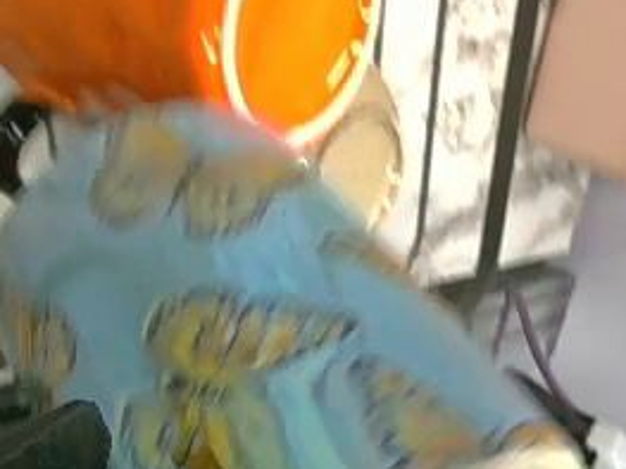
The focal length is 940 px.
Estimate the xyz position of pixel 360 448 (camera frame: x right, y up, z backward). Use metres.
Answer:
(0.008, -0.034, -0.148)

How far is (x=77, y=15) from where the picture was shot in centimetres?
25.5

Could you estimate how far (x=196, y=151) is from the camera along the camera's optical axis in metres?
0.204

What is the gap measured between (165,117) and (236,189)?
3.8cm

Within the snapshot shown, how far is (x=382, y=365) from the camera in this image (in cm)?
16.1

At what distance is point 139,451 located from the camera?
0.164 metres

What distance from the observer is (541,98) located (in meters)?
0.648

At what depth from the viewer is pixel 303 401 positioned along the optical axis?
155 mm

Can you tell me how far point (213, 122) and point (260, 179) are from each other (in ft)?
0.099

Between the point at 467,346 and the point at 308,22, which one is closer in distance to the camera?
the point at 467,346

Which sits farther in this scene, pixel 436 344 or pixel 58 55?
pixel 58 55

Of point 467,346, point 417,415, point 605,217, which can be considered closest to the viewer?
point 417,415

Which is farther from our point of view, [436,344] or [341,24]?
[341,24]

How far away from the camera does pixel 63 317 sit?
190mm

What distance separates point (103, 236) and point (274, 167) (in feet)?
0.123

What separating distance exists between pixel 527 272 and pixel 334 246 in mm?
624

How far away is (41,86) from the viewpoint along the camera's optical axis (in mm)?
284

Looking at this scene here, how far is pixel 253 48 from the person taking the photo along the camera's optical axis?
246mm

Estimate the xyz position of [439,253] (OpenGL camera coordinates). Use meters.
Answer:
(0.086, -0.013, -0.627)

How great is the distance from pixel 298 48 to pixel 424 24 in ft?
0.896

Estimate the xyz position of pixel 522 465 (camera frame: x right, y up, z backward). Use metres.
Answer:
(0.035, -0.038, -0.150)

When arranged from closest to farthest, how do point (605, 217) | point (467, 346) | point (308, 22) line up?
point (467, 346), point (308, 22), point (605, 217)

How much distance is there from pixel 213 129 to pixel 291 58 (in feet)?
0.184
